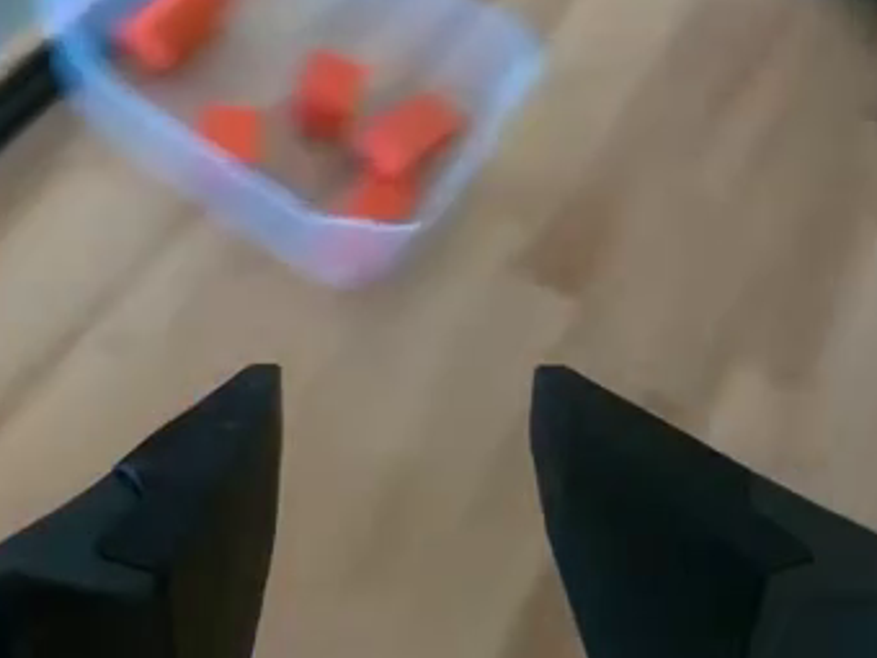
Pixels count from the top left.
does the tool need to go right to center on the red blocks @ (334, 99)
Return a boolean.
False
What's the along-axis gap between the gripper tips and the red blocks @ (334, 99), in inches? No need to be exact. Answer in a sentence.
The approach depth from the fingertips to the red blocks @ (334, 99) is about 13 in.
